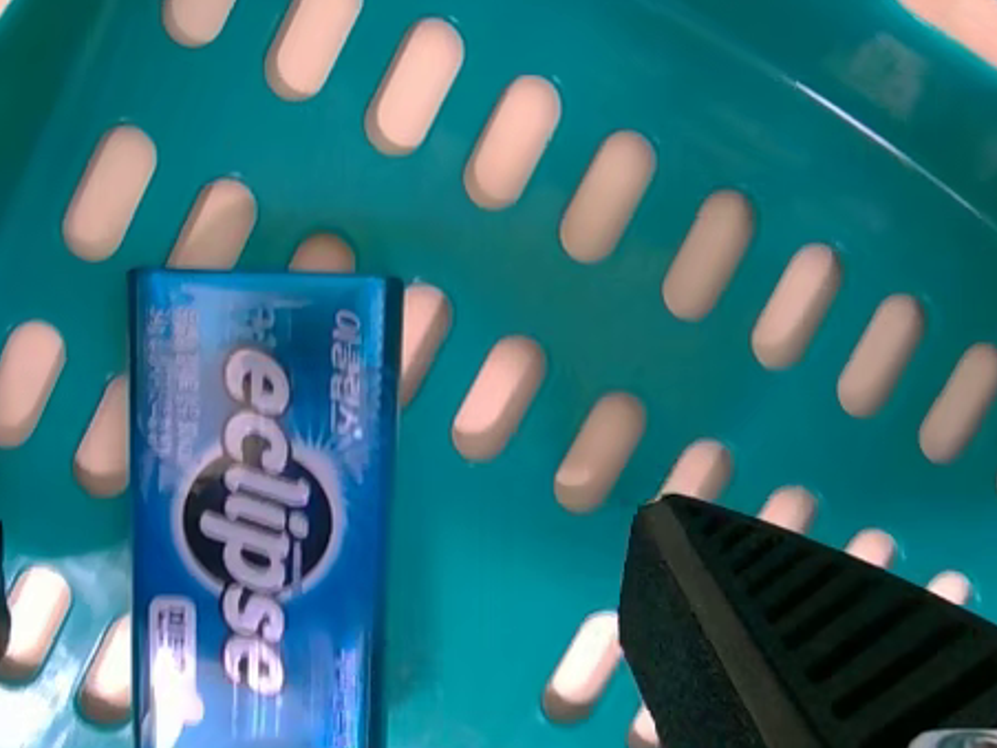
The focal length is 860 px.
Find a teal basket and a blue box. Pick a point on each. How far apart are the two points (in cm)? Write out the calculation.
Teal basket: at (722, 210), depth ≈ 14.0 cm
Blue box: at (263, 369), depth ≈ 12.8 cm
Offset in the image plane ≈ 7.8 cm
Depth offset = 14.0 − 12.8 = 1.2 cm
Distance = √(offset in the image plane² + depth offset²) = √(7.8² + 1.2²) = 7.9 cm
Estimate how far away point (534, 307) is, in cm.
14.0
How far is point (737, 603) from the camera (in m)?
0.09
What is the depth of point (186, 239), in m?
0.14
